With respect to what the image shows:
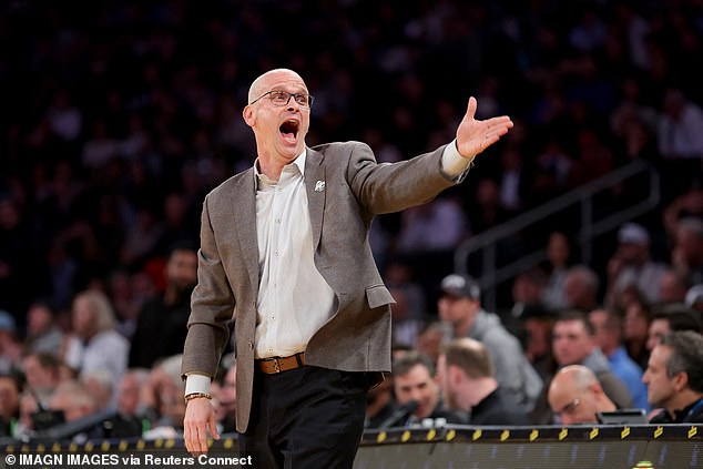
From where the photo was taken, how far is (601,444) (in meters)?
8.94

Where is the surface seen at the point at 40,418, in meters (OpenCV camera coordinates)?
(-1.59, 0.94, 13.27)

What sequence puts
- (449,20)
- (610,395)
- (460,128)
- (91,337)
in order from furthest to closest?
(449,20)
(91,337)
(610,395)
(460,128)

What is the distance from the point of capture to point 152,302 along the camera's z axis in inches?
744

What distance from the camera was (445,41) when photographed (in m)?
26.9

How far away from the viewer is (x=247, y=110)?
27.9 ft

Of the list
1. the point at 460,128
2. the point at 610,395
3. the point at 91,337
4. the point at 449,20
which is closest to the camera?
the point at 460,128

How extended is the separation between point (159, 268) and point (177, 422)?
10161 mm

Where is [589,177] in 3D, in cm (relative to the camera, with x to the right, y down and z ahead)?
(207, -49, 2250)

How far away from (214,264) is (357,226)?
743 millimetres

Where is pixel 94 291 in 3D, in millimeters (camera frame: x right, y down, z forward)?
(-2433, 536, 24547)

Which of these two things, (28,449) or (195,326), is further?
(28,449)

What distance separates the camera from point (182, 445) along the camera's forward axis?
10211 mm

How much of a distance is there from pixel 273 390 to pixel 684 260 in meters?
11.5

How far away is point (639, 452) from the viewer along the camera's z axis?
8.77 m

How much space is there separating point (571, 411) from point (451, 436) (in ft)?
9.78

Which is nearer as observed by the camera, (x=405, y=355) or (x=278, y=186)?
(x=278, y=186)

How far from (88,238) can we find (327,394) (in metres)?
19.6

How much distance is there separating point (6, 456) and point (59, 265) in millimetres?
17016

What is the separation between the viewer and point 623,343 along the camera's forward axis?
706 inches

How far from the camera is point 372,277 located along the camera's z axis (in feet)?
26.0

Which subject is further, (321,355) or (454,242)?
(454,242)

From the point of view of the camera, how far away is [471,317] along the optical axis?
1770 centimetres
